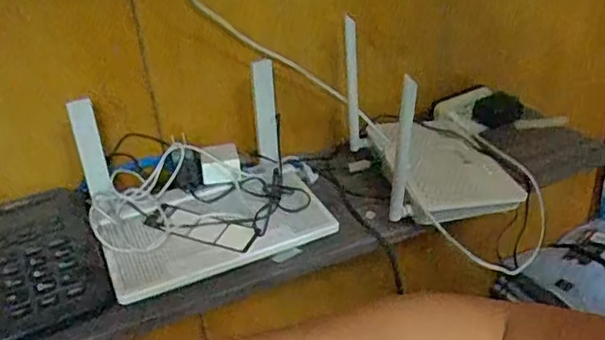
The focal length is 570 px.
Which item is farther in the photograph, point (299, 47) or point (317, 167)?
point (299, 47)

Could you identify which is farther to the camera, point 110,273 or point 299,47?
point 299,47

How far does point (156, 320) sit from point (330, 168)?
0.283 m

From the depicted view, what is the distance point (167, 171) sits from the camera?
0.636m

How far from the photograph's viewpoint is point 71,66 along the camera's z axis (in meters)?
0.603

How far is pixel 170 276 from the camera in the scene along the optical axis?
53.4cm

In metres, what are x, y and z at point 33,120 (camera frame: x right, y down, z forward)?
(-0.294, -0.055, 0.629)

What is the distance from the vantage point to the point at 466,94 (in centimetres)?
81.1

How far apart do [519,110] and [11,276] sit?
670 millimetres

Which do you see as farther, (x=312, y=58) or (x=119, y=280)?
(x=312, y=58)

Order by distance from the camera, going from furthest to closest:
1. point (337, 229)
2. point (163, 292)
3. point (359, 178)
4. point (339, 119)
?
point (339, 119)
point (359, 178)
point (337, 229)
point (163, 292)

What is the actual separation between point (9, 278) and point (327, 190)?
341 millimetres

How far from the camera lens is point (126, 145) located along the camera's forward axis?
0.661 m

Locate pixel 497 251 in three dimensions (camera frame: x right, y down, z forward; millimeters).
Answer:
(326, 136, 959)

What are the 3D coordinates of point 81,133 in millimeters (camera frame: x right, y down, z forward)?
(-225, -37, 584)

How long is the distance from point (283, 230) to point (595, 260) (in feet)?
2.324

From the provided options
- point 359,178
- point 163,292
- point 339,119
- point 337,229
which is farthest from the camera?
point 339,119

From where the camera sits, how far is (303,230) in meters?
0.586

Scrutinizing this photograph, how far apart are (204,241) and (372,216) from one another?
18.5 centimetres

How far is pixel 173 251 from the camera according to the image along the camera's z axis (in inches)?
22.21

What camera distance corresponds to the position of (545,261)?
101.3 cm

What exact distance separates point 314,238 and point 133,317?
191 mm

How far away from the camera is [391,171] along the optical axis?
0.660 meters
